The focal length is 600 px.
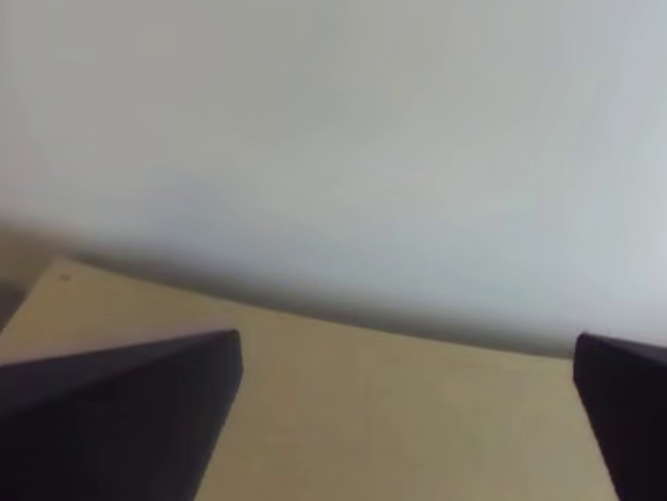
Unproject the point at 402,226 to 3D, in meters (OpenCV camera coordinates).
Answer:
(0.077, -0.027, 0.666)

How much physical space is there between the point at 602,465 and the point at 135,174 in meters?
0.574

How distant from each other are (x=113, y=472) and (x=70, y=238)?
0.719 metres

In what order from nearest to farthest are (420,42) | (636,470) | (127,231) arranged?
(636,470) < (420,42) < (127,231)

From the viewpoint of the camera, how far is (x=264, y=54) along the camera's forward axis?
579 millimetres

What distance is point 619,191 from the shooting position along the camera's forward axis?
620mm

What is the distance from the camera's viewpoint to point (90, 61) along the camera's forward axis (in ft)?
1.966

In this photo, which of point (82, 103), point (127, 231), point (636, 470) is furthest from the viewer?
point (127, 231)

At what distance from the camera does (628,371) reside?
86 mm

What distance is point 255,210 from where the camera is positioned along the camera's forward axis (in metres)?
0.672

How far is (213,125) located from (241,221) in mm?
116

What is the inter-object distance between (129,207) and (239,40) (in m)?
0.245

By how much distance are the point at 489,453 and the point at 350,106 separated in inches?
14.25

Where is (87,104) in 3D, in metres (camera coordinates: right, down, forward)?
(-0.283, -0.158, 0.625)

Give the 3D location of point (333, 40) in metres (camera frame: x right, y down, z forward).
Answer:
(-0.003, -0.206, 0.566)

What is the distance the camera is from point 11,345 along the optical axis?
46.8 cm

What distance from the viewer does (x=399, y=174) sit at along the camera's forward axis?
2.082ft

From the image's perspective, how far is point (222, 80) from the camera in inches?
23.56

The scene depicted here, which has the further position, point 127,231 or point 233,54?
point 127,231

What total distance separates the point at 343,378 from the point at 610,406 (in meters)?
0.443

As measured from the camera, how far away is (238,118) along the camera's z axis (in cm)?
61.8

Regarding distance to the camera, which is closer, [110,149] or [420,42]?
[420,42]

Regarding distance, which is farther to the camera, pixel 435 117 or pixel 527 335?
pixel 527 335
